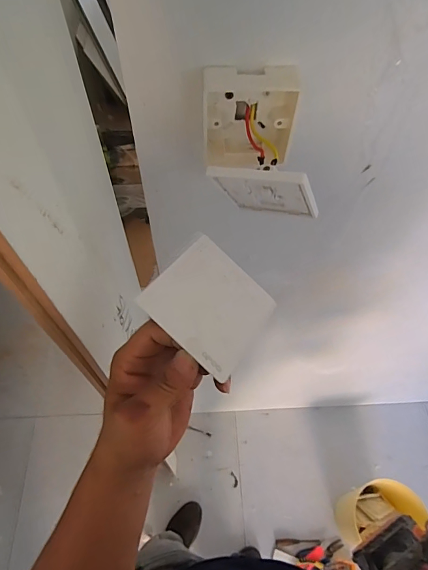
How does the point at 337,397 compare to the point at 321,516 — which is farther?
the point at 337,397

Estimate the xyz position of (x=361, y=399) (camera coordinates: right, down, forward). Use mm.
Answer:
(583, 452, 1472)

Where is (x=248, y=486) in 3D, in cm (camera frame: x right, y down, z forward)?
(12.7, 73.3, 135.4)

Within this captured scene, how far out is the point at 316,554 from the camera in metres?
1.219

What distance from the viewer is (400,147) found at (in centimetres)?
111.4

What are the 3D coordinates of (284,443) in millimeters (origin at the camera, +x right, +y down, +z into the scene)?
(270, 608, 1434)

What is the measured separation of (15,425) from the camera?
1.447 metres

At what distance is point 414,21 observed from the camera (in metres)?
0.306

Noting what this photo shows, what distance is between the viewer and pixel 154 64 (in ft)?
1.080

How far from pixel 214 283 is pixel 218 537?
129.6 centimetres

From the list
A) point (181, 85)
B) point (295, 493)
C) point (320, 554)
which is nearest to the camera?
point (181, 85)

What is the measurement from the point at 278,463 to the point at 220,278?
1317 mm

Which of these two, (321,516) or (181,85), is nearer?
(181,85)

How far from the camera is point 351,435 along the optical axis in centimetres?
144.1

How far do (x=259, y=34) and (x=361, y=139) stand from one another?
6.33 inches

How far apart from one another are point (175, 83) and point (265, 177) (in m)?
0.129

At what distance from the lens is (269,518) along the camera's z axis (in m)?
1.309

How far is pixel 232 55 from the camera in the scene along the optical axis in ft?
1.074

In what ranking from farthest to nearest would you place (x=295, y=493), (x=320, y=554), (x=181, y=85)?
(x=295, y=493), (x=320, y=554), (x=181, y=85)

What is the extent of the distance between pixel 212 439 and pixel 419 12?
4.553ft

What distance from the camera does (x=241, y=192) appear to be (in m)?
0.352

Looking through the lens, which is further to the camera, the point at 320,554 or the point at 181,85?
the point at 320,554

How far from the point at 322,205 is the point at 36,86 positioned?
1.141 meters
